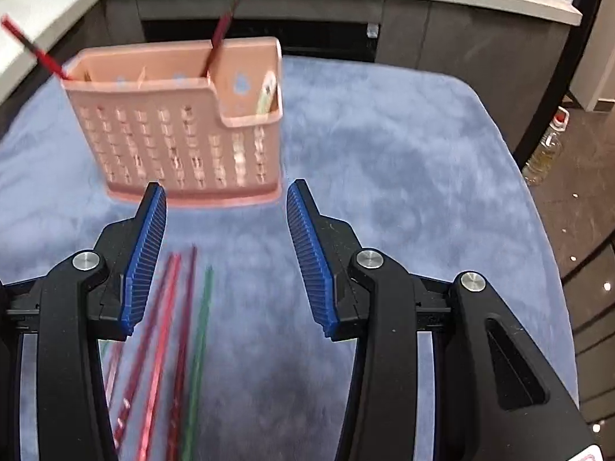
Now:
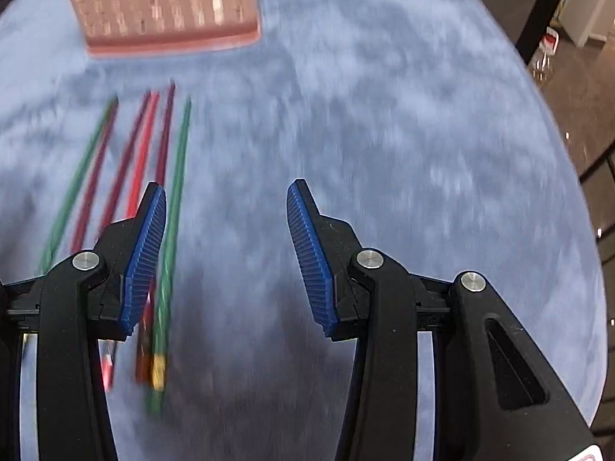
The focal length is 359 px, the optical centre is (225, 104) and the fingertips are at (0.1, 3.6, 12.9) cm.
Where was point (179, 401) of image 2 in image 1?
out of view
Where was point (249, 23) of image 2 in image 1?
[271, 185]
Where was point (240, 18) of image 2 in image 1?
[262, 181]
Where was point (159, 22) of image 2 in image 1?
[181, 181]
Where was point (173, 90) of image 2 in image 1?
[195, 255]
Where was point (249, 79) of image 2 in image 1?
[268, 247]
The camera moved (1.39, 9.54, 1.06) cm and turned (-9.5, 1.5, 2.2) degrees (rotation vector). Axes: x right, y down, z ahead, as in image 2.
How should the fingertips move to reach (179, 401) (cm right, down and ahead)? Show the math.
Same point in image 1: out of view, so can't triangulate
Depth ≈ 15.1 cm
Right of the camera ≈ -2.6 cm
Down from the camera ≈ 17.0 cm
Offset = (right, down, depth) − fingertips = (-2.6, 17.0, 15.1) − (0.1, 3.6, 12.9) = (-2.7, 13.4, 2.2) cm
If I closed now, would that point be between the fingertips? no
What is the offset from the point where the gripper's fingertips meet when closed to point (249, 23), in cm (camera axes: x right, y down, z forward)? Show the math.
Same point in image 1: (271, 185)
Lens distortion: small
Corrected for the turn = (271, 185) rotated by (9.5, -1.5, -2.2) degrees = (262, 122)
Parallax in y = 122 − 23 = 99 px
Pixels from centre = 122 − 104 = 18 px
Depth = (focal length × move down − pixels from centre × move ahead) / parallax = (359 × 9.54 − 18 × 1.06) / 99 = (3424.86 − 19.08) / 99 = 3405.78 / 99 = 34.4 cm
Right of the camera = (x − centre x) × depth / focal length = (249 − 225) × 34.4 / 359 = 2.3 cm
Down from the camera = (y − centre y) × depth / focal length = (23 − 104) × 34.4 / 359 = -7.8 cm
Offset = (right, down, depth) − fingertips = (2.3, -7.8, 34.4) − (0.1, 3.6, 12.9) = (2.2, -11.4, 21.5) cm
If I closed now, would that point be between the fingertips? no
